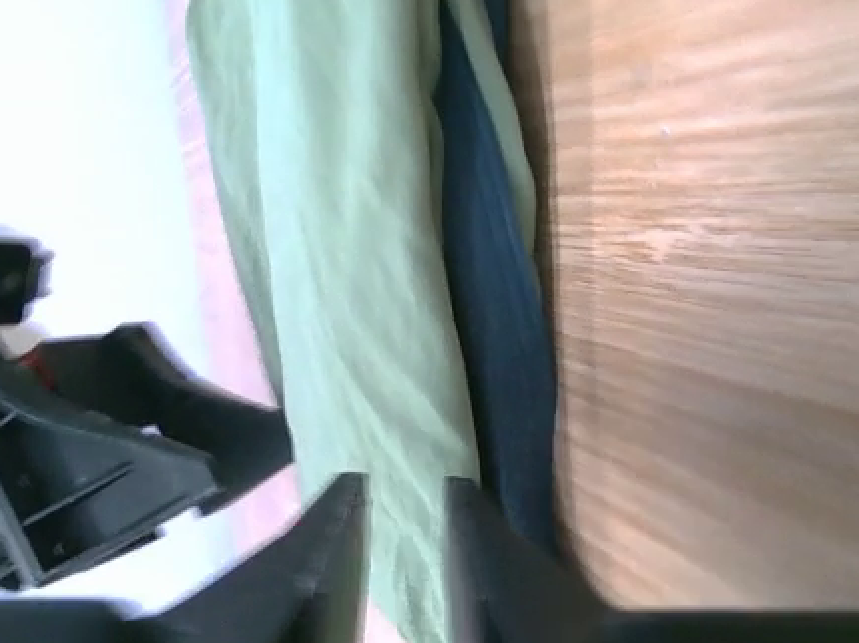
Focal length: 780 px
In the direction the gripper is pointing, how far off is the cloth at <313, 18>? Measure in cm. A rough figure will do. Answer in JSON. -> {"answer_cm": 10}
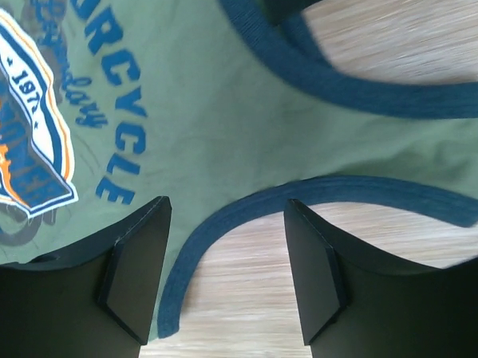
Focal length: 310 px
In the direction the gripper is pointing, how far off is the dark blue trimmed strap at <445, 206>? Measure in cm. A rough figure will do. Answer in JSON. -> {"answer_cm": 1}
